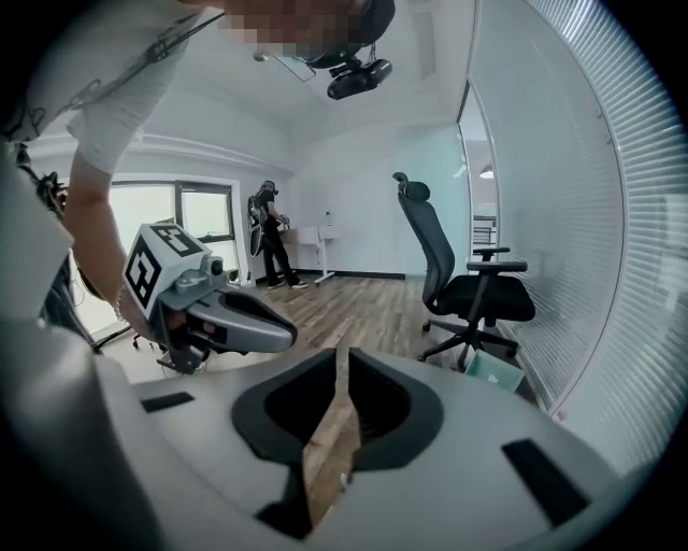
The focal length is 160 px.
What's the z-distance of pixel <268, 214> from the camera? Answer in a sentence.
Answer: The picture puts pixel <268, 214> at a depth of 2.2 meters.
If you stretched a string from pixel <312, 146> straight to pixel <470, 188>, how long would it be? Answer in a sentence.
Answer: Measured point to point, pixel <312, 146> and pixel <470, 188> are 2.8 meters apart.
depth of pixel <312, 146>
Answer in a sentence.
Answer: Measured from the camera, pixel <312, 146> is 2.6 meters away.
